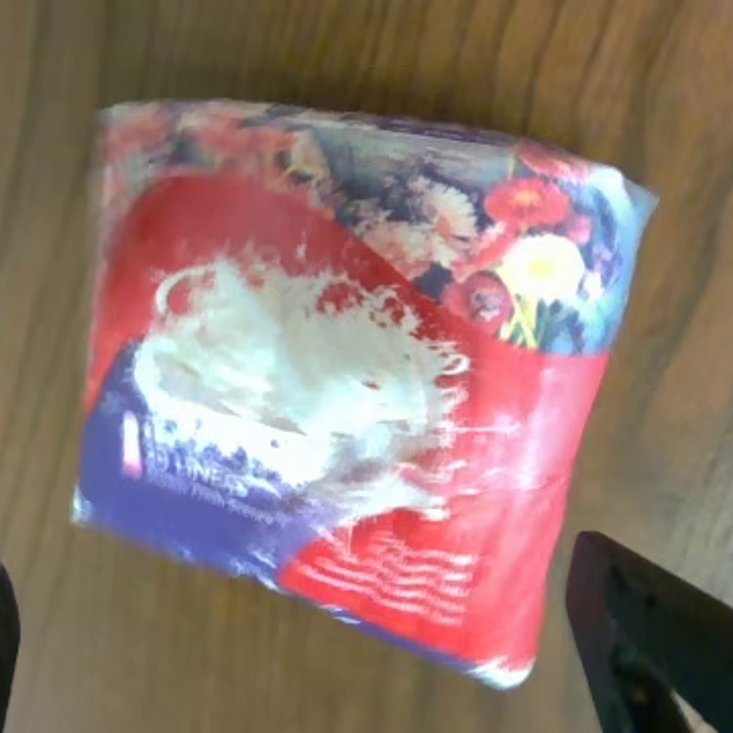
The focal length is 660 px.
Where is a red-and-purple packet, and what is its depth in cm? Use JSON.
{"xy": [367, 265], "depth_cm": 14.2}
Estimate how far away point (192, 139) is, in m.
0.159
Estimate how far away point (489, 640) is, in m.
0.150
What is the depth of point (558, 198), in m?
0.130
